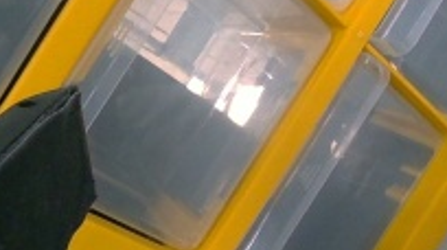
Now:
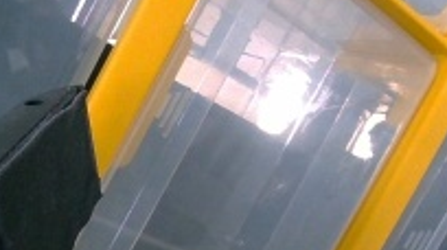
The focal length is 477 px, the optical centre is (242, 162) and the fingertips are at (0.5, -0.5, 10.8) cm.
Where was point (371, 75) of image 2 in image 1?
[279, 41]
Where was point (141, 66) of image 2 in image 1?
[92, 12]
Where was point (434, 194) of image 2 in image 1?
[324, 136]
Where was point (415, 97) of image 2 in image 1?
[313, 59]
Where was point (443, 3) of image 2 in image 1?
out of view
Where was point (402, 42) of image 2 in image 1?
[308, 17]
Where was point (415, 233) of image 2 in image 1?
[307, 168]
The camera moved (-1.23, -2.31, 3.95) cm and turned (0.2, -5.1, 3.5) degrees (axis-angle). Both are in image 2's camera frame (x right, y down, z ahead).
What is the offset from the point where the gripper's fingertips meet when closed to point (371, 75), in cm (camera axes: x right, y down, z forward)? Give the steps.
Same point in image 1: (279, 41)
Lens distortion: small
Corrected for the turn = (279, 41) rotated by (-0.2, 5.1, -3.5) degrees = (315, 38)
Parallax in x = 315 − 371 = -56 px
Pixels from centre = 315 − 242 = 73 px
Depth = (focal length × move right − pixels from centre × move ahead) ÷ parallax = (477 × (-1.23) − 73 × 3.95) ÷ (-56) = (-586.71 − 288.35) ÷ (-56) = -875.06 ÷ (-56) = 15.6 cm
Right of the camera = (x − centre x) × depth ÷ focal length = (371 − 242) × 15.6 ÷ 477 = 4.2 cm
Down from the camera = (y − centre y) × depth ÷ focal length = (75 − 162) × 15.6 ÷ 477 = -2.8 cm
Offset = (right, down, depth) − fingertips = (4.2, -2.8, 15.6) − (0.5, -0.5, 10.8) = (3.7, -2.3, 4.8) cm
Is that point where the fingertips would close? no
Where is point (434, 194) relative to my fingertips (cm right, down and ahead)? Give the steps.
Same point in image 1: (324, 136)
Lens distortion: small
Corrected for the turn = (324, 136) rotated by (-0.2, 5.1, -3.5) degrees = (367, 131)
Parallax in x = 367 − 434 = -67 px
Pixels from centre = 367 − 242 = 125 px
Depth = (focal length × move right − pixels from centre × move ahead) ÷ parallax = (477 × (-1.23) − 125 × 3.95) ÷ (-67) = (-586.71 − 493.75) ÷ (-67) = -1080.46 ÷ (-67) = 16.1 cm
Right of the camera = (x − centre x) × depth ÷ focal length = (434 − 242) × 16.1 ÷ 477 = 6.5 cm
Down from the camera = (y − centre y) × depth ÷ focal length = (194 − 162) × 16.1 ÷ 477 = 1.1 cm
Offset = (right, down, depth) − fingertips = (6.5, 1.1, 16.1) − (0.5, -0.5, 10.8) = (6.0, 1.6, 5.3) cm
Is that point where the fingertips would close? no
